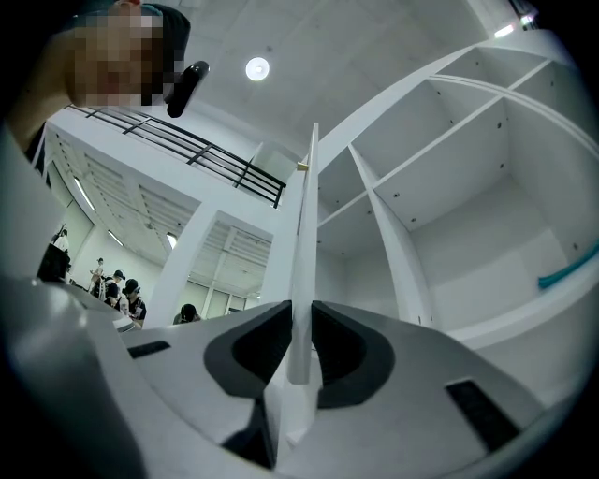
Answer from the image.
Q: Give me the range from the camera to the spot at pixel (374, 254).
A: around 0.48 meters
Q: Along the viewing direction, how far away is the spot at pixel (188, 201)?
A: around 1.54 meters
Q: Which is further into the scene, the spot at pixel (208, 293) or the spot at pixel (268, 197)?
A: the spot at pixel (208, 293)
Q: Estimate the depth separation of the spot at pixel (285, 164) relative to the spot at pixel (345, 252).
A: around 3.33 meters
Q: i need the depth for the spot at pixel (400, 216)
A: around 0.35 meters
Q: From the spot at pixel (285, 164), how far is the spot at pixel (188, 201)?
A: around 3.03 meters
Q: So how far is the spot at pixel (400, 216) from the spot at pixel (345, 252)?
A: around 0.25 meters
